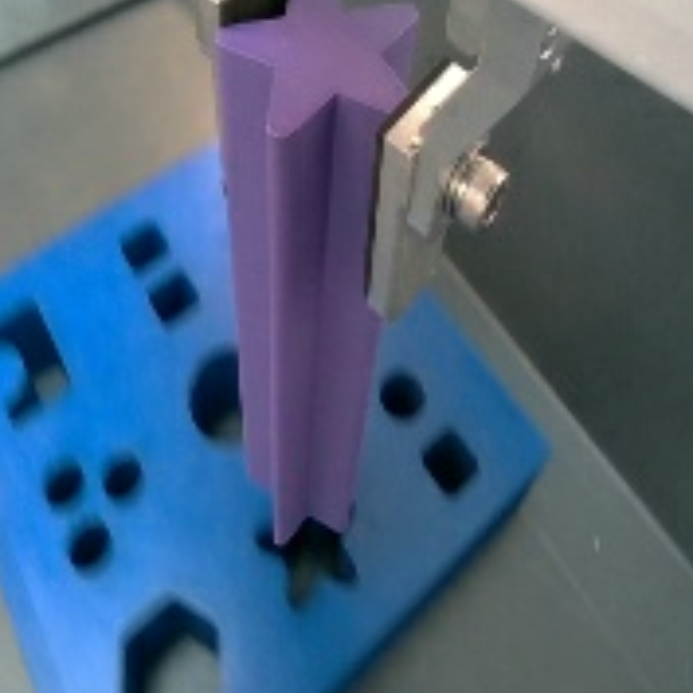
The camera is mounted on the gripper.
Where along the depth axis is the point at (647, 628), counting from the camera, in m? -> 0.314 m
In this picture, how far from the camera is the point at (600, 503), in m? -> 0.341 m
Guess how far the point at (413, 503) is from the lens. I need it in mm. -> 277 mm
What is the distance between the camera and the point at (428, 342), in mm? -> 315 mm
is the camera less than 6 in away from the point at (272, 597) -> no
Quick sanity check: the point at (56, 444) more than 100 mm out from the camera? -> yes
